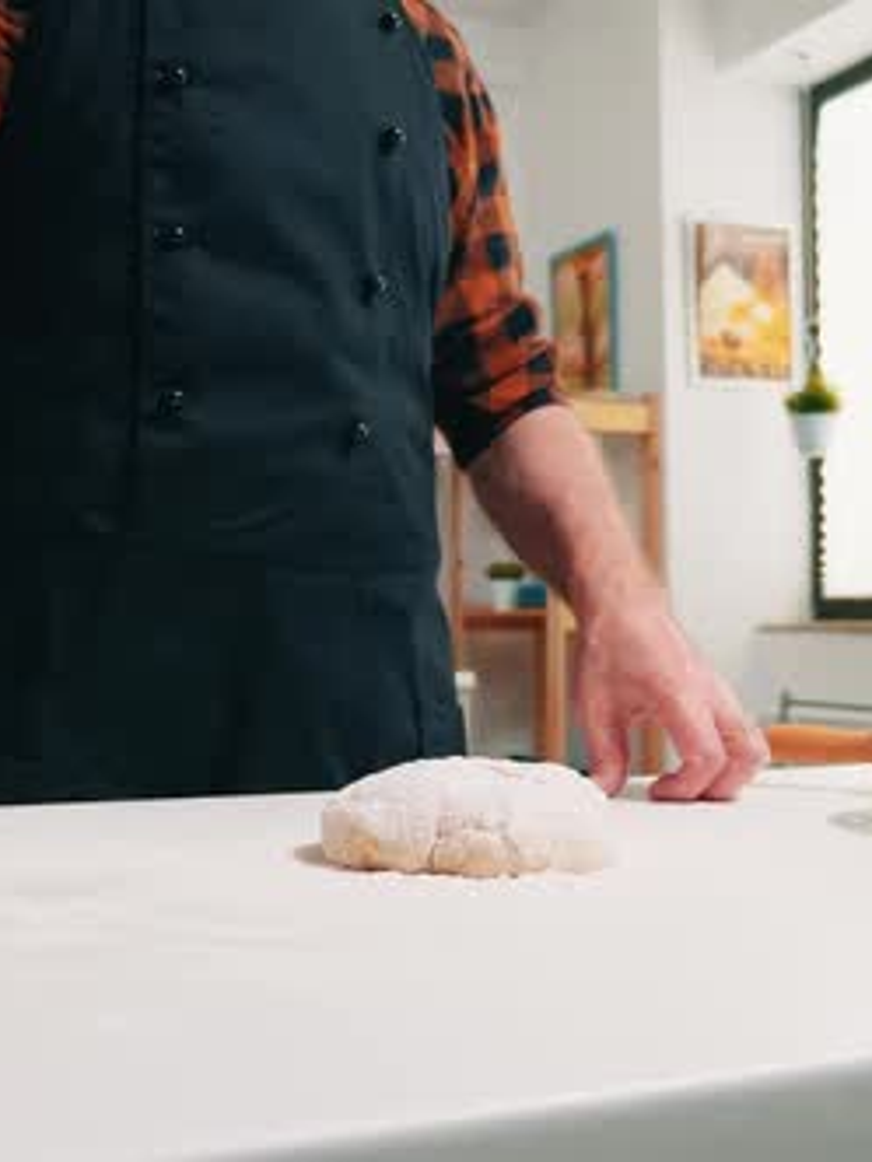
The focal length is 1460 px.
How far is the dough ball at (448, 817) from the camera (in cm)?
65.1
